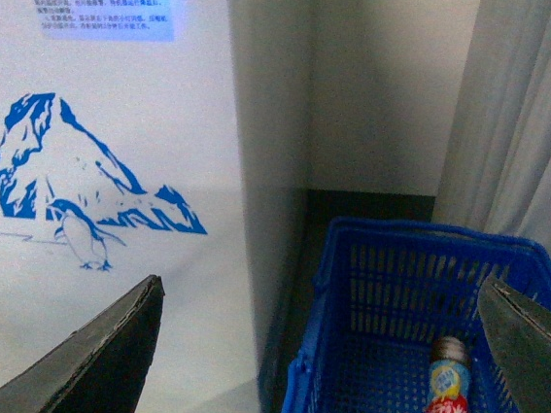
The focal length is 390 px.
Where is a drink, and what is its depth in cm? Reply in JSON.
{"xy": [447, 384], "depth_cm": 58.7}
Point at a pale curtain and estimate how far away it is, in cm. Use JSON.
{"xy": [538, 113], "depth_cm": 48.0}
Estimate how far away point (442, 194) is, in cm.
99.3
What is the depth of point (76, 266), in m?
0.372
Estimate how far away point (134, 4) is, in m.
0.241
